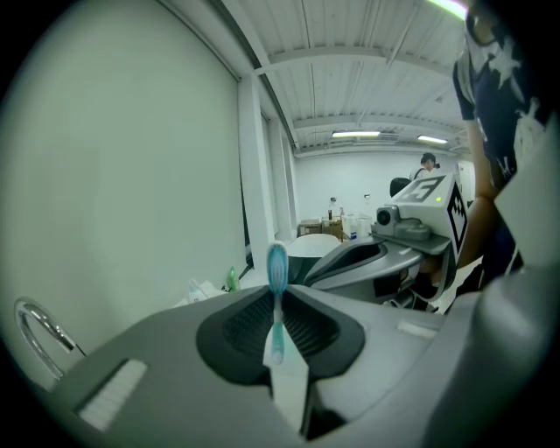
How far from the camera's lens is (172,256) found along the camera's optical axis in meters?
0.508

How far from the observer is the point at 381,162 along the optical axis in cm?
324.4

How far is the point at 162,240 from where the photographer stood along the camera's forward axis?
0.464 metres

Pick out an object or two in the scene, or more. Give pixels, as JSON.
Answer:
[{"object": "white-and-teal plastic toothbrush", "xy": [277, 267]}]

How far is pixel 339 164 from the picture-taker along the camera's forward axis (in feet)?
11.771

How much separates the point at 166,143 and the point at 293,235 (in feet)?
7.406

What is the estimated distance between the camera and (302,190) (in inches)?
156.73

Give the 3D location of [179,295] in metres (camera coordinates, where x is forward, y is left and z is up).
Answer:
(0.511, 0.486, -0.350)

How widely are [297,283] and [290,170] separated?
2285mm

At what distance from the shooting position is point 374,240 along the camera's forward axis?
0.134 metres

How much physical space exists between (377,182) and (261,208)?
400.4cm

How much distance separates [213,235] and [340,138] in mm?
4057

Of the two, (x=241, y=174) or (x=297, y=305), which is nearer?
(x=297, y=305)

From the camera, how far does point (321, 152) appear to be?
3453 millimetres

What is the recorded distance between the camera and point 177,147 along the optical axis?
0.521 meters

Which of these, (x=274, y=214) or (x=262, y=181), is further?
(x=274, y=214)

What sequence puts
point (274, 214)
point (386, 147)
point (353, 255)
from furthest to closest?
point (386, 147) → point (274, 214) → point (353, 255)

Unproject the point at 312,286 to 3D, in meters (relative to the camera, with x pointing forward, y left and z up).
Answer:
(0.101, -0.027, -0.051)
